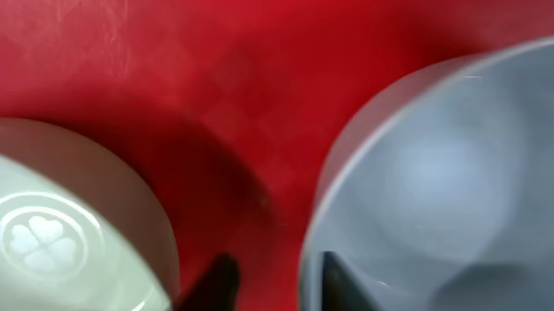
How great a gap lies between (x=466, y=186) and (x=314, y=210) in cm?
5.7

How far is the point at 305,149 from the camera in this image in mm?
134

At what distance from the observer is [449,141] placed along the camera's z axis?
0.132 metres

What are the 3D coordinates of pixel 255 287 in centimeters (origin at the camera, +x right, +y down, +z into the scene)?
(-0.9, 5.4, 15.5)

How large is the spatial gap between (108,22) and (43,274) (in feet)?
0.326

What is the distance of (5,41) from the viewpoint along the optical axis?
11.6cm

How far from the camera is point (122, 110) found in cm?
12.6

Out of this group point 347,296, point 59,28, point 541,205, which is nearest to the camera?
point 347,296

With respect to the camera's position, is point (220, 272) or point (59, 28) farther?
point (59, 28)

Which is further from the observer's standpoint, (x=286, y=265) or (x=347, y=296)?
(x=286, y=265)

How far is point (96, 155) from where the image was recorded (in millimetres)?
123

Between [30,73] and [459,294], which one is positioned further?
[459,294]

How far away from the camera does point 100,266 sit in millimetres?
144

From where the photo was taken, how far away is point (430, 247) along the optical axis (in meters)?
0.148

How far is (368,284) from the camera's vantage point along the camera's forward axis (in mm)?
149

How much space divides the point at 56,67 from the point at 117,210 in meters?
0.052

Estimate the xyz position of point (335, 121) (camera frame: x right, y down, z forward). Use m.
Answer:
(0.021, -0.012, 0.131)

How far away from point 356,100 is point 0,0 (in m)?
0.116

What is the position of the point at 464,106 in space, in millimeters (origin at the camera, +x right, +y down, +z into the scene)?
(64, -17, 126)

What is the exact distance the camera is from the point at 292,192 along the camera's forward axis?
14.0cm

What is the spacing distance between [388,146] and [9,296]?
155 millimetres

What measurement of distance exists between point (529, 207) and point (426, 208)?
1.46 inches

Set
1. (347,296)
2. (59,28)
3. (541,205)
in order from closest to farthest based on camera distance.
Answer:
(347,296)
(59,28)
(541,205)
